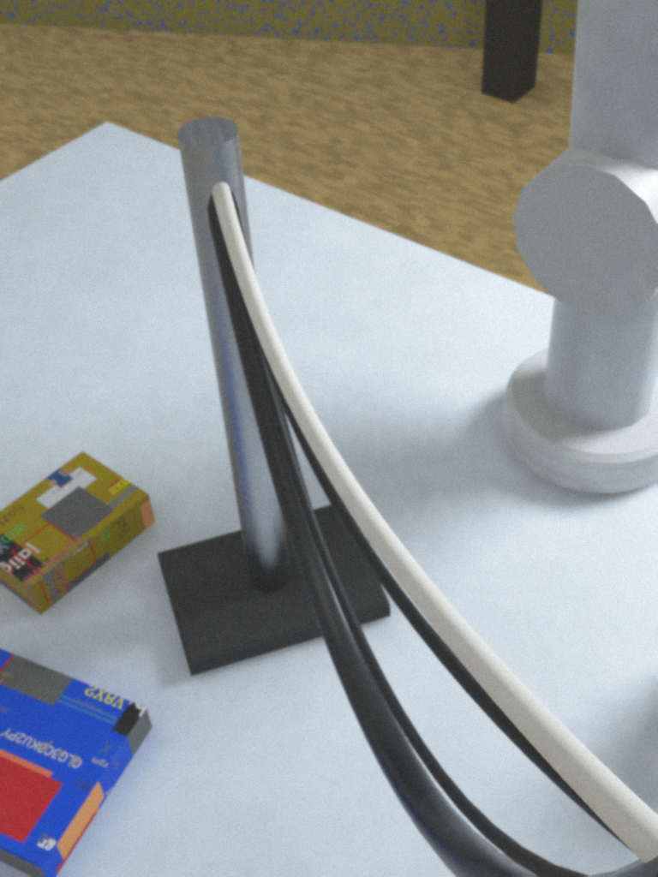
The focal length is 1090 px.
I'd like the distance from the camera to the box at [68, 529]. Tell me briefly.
The depth is 0.66 m.
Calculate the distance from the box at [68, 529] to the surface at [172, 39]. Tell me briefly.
Estimated: 2.93 m.
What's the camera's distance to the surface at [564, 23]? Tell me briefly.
Around 3.03 m.
